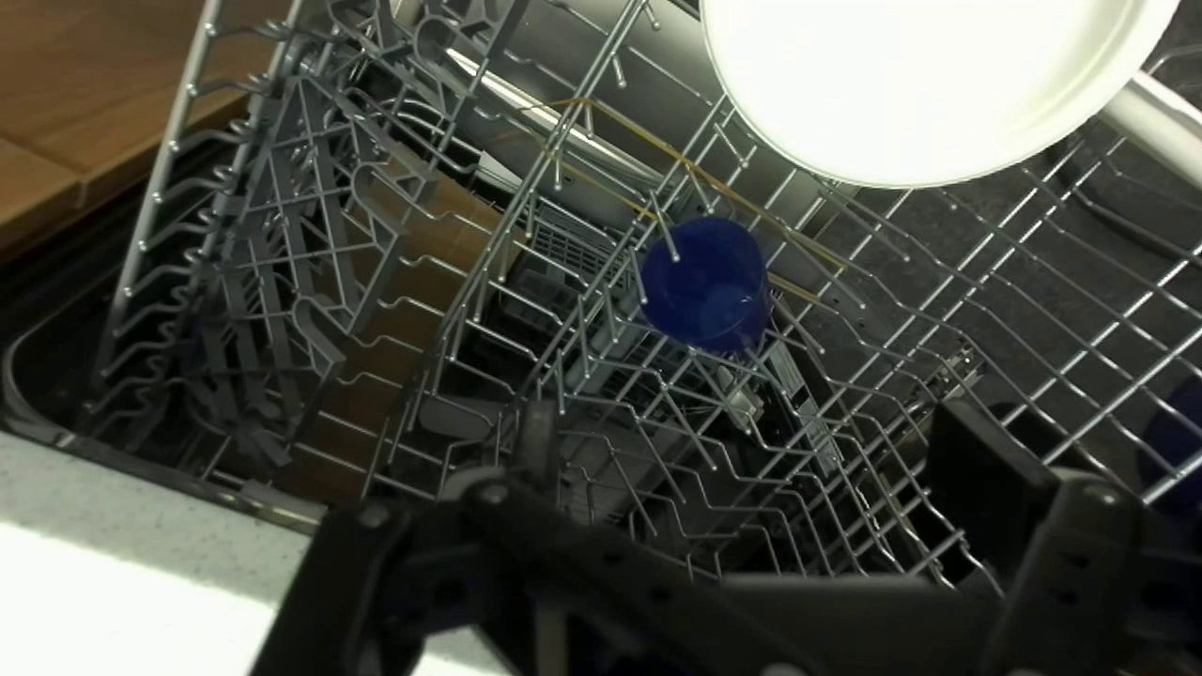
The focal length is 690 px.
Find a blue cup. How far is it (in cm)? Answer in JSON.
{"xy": [704, 283], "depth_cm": 41.1}
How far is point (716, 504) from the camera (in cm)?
58.4
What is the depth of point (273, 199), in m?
0.329
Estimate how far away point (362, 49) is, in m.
0.306
